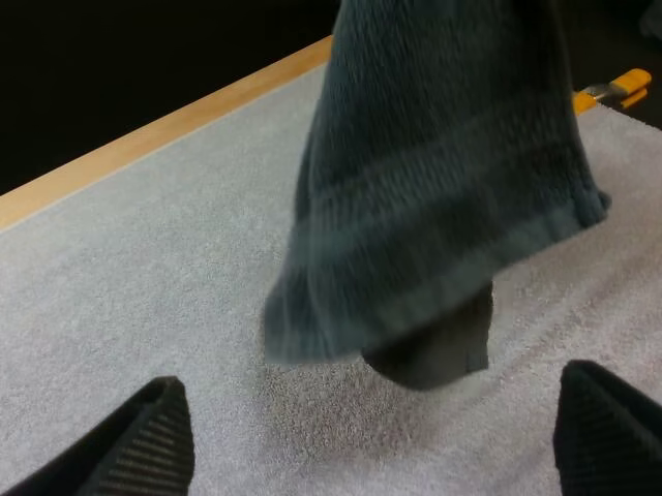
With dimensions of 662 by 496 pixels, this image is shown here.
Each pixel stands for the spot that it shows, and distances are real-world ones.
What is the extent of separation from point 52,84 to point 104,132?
77mm

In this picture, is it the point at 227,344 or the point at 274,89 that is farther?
the point at 274,89

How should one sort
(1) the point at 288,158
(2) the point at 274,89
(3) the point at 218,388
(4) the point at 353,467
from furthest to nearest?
(2) the point at 274,89 > (1) the point at 288,158 > (3) the point at 218,388 > (4) the point at 353,467

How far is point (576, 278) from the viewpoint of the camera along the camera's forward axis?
0.532 metres

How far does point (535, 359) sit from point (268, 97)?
0.433 metres

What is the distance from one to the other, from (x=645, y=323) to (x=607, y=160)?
0.654 feet

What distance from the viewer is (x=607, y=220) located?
0.575 meters

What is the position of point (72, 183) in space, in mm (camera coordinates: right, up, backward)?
(-278, 78, -651)

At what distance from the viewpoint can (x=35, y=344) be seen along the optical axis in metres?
0.518

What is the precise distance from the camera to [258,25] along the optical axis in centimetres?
83.4

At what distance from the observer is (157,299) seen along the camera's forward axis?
54.3cm

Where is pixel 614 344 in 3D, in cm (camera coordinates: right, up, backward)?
(20.8, -6.5, -48.7)

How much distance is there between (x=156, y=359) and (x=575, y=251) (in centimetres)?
36.4

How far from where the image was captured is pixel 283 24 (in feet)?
2.782

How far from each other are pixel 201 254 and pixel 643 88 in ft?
1.725

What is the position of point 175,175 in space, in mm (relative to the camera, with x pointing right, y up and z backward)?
(-174, 87, -652)

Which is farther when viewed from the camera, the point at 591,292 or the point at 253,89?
the point at 253,89

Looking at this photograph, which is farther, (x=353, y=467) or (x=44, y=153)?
(x=44, y=153)

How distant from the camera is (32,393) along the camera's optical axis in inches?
19.15

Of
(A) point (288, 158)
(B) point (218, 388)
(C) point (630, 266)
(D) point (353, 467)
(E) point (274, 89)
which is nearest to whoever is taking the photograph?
(D) point (353, 467)

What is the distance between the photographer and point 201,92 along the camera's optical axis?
2.691 ft

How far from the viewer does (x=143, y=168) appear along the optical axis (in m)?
0.661

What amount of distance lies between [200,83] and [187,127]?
13.3 centimetres
